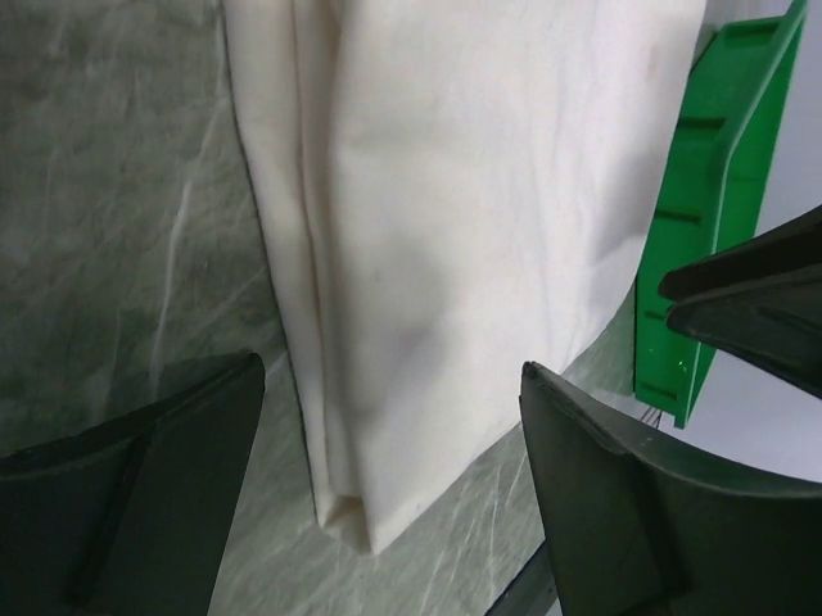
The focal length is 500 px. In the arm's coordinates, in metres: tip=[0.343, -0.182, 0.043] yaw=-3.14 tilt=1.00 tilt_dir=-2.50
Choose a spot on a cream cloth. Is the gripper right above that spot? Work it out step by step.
Cream cloth: at (457, 154)
Going straight down, the gripper lands at: (383, 368)
Offset right in the picture ≈ 0.030 m
Offset up in the picture ≈ 0.061 m
Picture right, in the arm's axes = (cos(yaw), sin(yaw)) = (cos(-3.14), sin(-3.14)) = (-1.000, -0.002)
Picture up, in the arm's axes = (-sin(yaw), cos(yaw)) = (0.002, -1.000)
Move = offset right * picture right + offset up * picture up = 0.030 * (-1.000, -0.002) + 0.061 * (0.002, -1.000) = (-0.030, -0.061) m
New position = tip + move = (0.343, -0.182) + (-0.030, -0.061) = (0.313, -0.243) m
Length of the move = sqrt((-0.030)^2 + (-0.061)^2) = 0.068 m
Lined up (within 0.02 m)? 0.068 >= 0.02, so no
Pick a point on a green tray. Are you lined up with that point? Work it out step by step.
Green tray: at (721, 154)
Going straight down, the gripper lands at: (383, 368)
Offset right in the picture ≈ 0.299 m
Offset up in the picture ≈ 0.055 m
Picture right, in the arm's axes = (cos(yaw), sin(yaw)) = (cos(-3.14), sin(-3.14)) = (-1.000, -0.002)
Picture up, in the arm's axes = (-sin(yaw), cos(yaw)) = (0.002, -1.000)
Move = offset right * picture right + offset up * picture up = 0.299 * (-1.000, -0.002) + 0.055 * (0.002, -1.000) = (-0.299, -0.056) m
New position = tip + move = (0.343, -0.182) + (-0.299, -0.056) = (0.044, -0.238) m
Length of the move = sqrt((-0.299)^2 + (-0.056)^2) = 0.304 m
Lined up (within 0.02 m)? 0.304 >= 0.02, so no
